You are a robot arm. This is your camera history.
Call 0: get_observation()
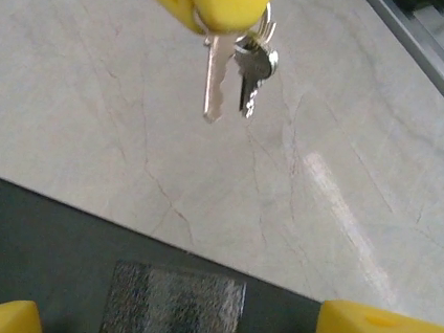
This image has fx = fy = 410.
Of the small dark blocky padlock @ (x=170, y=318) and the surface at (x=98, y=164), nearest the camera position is the small dark blocky padlock @ (x=170, y=318).
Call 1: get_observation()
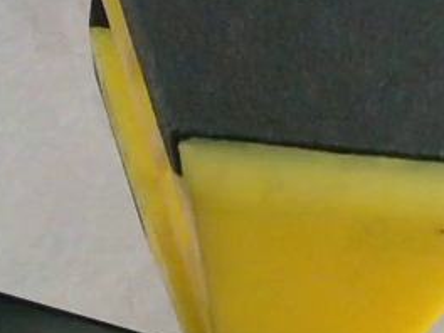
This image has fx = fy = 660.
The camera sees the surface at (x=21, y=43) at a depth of 396 mm.
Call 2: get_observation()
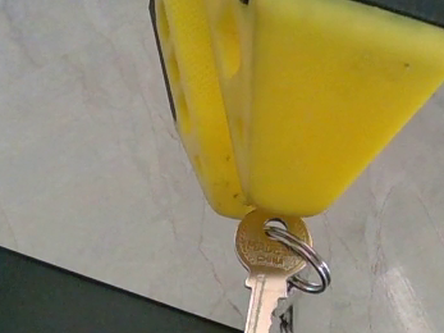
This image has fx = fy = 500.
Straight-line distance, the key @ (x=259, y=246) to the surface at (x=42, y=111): 319 mm.
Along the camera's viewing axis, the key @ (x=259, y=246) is 108 mm out.
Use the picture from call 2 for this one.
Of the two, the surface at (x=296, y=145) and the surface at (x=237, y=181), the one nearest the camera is the surface at (x=296, y=145).
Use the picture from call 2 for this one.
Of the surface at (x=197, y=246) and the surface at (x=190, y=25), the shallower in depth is the surface at (x=190, y=25).
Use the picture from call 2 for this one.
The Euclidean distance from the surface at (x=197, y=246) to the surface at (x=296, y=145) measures 246 mm.
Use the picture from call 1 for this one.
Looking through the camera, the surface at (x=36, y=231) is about 323 mm away.
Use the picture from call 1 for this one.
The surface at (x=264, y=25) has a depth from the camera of 56 mm.
